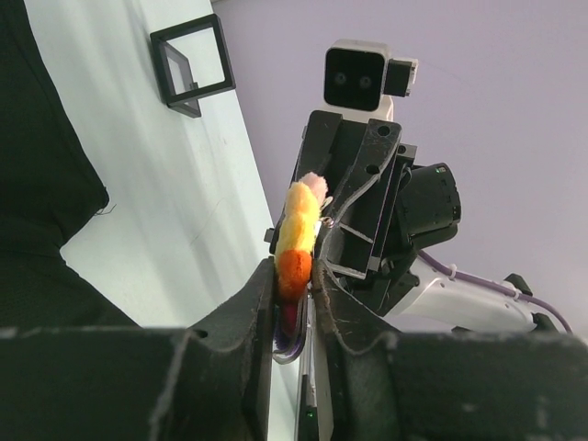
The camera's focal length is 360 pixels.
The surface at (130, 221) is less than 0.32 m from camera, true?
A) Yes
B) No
A)
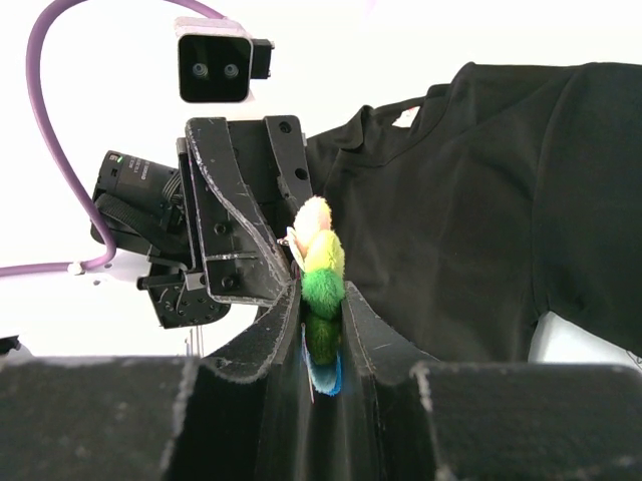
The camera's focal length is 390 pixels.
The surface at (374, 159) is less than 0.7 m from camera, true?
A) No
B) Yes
B)
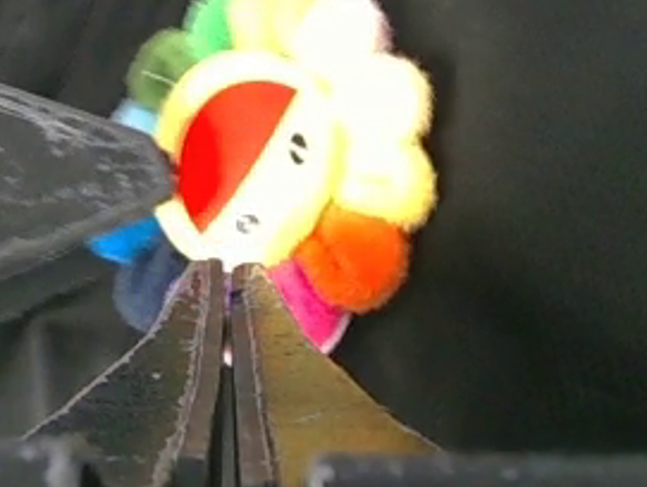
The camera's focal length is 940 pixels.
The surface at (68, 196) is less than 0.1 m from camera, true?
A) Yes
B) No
B)
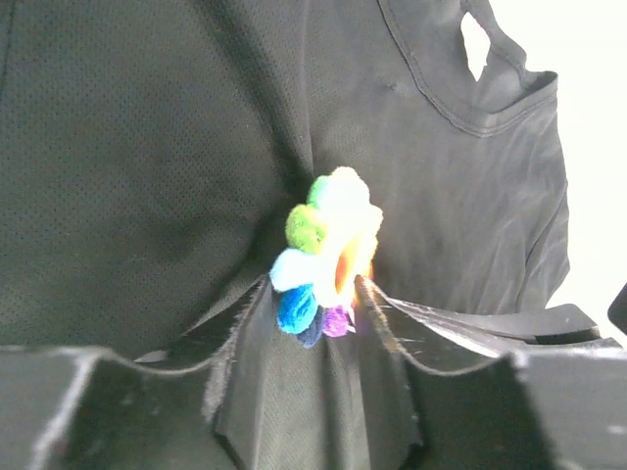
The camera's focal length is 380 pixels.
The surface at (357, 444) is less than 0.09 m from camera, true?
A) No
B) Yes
A)
